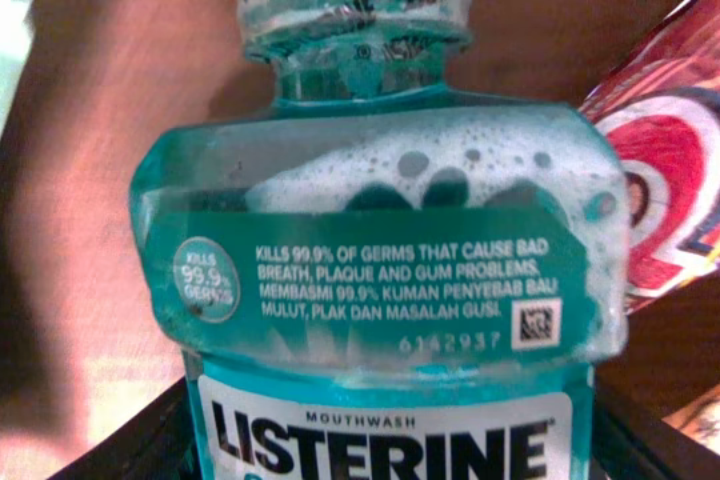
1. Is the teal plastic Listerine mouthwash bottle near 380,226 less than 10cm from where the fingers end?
yes
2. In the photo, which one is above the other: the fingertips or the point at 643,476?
the fingertips
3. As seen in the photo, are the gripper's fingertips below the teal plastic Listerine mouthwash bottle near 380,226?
yes
